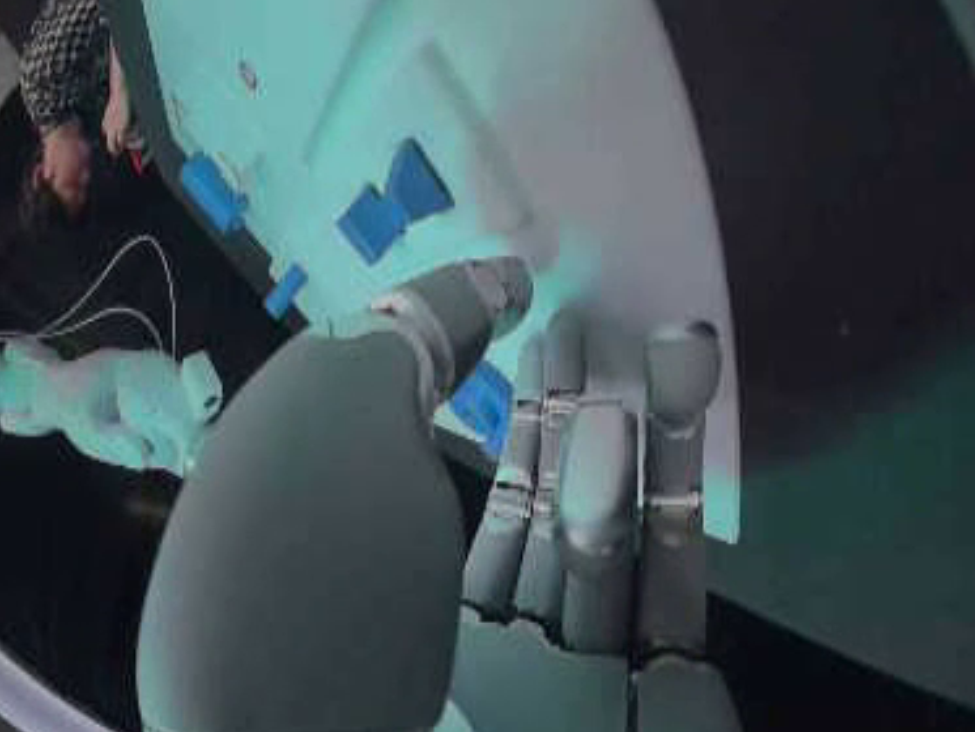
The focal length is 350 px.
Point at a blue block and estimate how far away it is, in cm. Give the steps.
Pixel: (414, 184)
Edge pixels: (395, 156), (431, 213)
Size in pixels = √((431 − 395)² + (213 − 156)²) = 67 px
True size ≈ 1.9 cm
Distance from the camera = focal length × true size ÷ size in pixels = 350 × 1.9 ÷ 67 = 9.9 cm
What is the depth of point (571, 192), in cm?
8.8
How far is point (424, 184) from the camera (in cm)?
10.3
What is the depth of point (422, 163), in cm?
10.1
